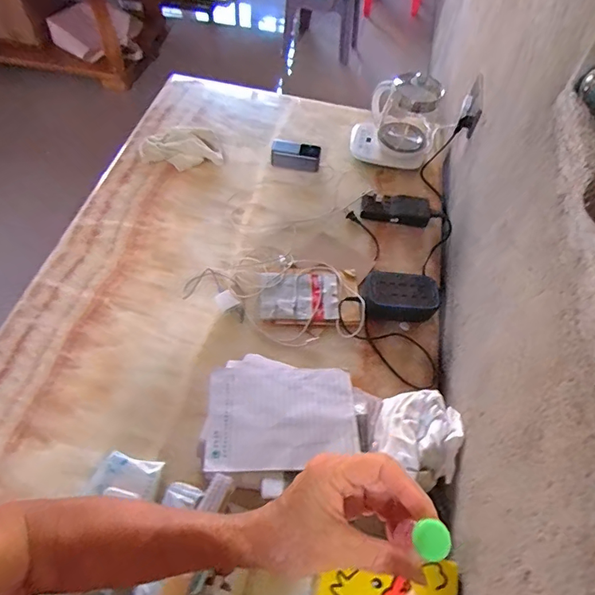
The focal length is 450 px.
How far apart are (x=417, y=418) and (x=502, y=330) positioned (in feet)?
0.665

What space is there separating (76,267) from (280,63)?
6.997 ft

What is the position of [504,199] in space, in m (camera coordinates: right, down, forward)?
(0.366, -0.173, 0.792)

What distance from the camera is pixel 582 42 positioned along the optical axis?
1.982 feet

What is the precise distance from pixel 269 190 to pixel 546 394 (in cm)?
81.4

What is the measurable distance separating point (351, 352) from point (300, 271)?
0.216 metres

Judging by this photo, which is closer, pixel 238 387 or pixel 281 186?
pixel 238 387

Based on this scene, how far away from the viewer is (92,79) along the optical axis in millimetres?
2048

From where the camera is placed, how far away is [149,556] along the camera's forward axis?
317 millimetres

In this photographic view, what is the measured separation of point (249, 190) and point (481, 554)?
2.919ft

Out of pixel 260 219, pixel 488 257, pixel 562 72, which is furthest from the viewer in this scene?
pixel 260 219

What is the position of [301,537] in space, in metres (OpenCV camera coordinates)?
(0.002, 0.153, 0.285)

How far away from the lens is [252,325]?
3.018 feet

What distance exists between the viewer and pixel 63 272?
3.192 feet

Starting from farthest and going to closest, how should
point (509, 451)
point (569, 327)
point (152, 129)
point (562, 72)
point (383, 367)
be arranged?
point (152, 129) → point (383, 367) → point (562, 72) → point (509, 451) → point (569, 327)

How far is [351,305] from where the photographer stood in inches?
37.26

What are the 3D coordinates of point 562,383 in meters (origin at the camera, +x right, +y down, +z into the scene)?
(0.290, 0.094, 0.492)

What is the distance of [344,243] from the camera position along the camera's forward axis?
105.6cm

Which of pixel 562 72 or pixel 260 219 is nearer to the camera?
pixel 562 72

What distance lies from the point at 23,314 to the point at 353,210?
0.758m

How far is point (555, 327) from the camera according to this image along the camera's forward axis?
0.526 metres

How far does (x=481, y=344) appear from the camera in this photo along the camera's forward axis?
757 mm
